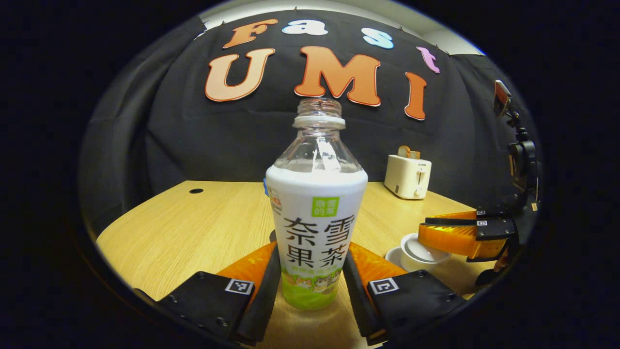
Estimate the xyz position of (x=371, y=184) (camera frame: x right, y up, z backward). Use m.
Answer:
(0.265, -0.038, -0.618)

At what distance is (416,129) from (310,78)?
53.8cm

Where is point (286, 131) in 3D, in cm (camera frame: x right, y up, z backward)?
(-7.9, 18.2, -52.3)

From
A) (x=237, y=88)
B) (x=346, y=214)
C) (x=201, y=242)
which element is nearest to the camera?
(x=346, y=214)

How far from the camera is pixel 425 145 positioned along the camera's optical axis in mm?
613

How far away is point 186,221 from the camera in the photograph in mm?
246

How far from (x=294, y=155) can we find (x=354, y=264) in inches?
3.88

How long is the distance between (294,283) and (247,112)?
1.820 feet

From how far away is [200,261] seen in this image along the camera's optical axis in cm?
15.4

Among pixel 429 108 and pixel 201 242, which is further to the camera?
pixel 429 108

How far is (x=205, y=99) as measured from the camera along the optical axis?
42.3 centimetres

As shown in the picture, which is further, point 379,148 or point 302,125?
point 379,148

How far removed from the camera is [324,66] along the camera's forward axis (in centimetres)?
44.0

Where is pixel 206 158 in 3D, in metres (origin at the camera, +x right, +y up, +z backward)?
(-0.407, 0.085, -0.514)

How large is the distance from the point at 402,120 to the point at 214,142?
77.1cm

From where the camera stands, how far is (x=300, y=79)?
45.3cm

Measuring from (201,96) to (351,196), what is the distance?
66.8cm

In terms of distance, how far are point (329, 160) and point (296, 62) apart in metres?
0.59

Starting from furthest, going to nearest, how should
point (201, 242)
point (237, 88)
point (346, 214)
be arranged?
point (237, 88) > point (201, 242) > point (346, 214)

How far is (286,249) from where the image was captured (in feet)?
0.31

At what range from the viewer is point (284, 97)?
1.544 ft

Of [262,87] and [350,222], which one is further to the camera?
[262,87]

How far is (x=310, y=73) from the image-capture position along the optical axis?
44.7 cm
